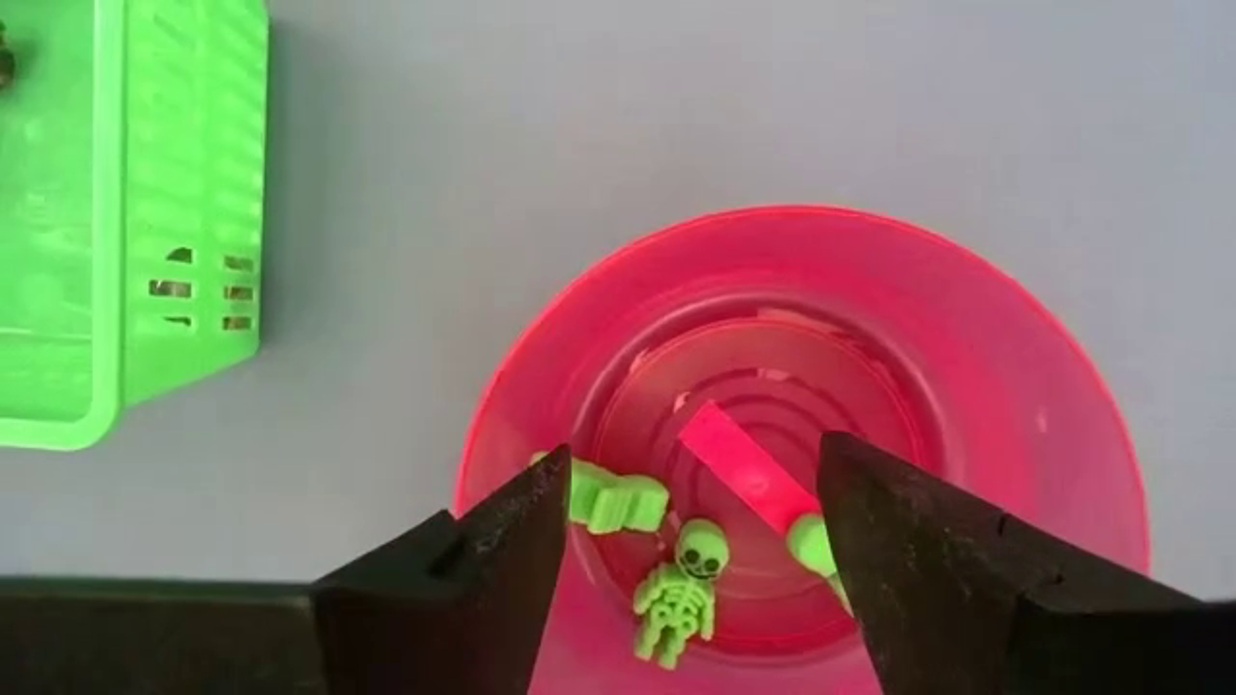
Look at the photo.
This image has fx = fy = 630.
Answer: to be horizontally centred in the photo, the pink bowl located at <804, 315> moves left.
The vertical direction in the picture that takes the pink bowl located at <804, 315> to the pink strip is down.
